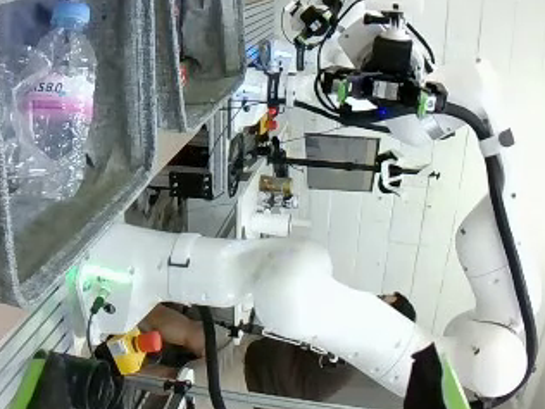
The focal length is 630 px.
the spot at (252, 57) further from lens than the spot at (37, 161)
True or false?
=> True.
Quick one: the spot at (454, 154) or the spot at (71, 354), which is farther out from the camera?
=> spot at (454, 154)
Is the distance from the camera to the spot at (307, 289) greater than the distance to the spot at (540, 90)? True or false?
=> False.
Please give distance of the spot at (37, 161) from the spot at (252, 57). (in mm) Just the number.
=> 1823
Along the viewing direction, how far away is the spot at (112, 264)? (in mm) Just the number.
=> 945
